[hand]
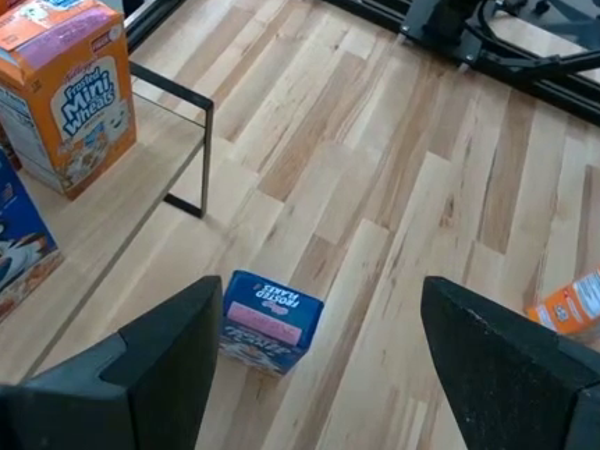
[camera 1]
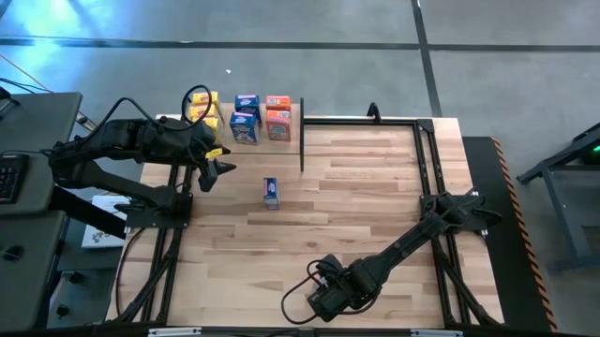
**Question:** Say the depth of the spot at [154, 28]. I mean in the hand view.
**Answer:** roughly 61.4 cm

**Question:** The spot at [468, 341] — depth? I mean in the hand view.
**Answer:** roughly 8.5 cm

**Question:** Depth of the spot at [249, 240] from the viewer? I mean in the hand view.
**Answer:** roughly 49.4 cm

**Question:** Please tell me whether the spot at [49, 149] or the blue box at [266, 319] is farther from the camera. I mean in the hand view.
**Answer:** the blue box at [266, 319]

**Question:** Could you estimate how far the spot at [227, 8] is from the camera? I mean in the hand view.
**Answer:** roughly 66.4 cm

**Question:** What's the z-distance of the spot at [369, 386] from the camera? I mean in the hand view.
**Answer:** roughly 44.6 cm

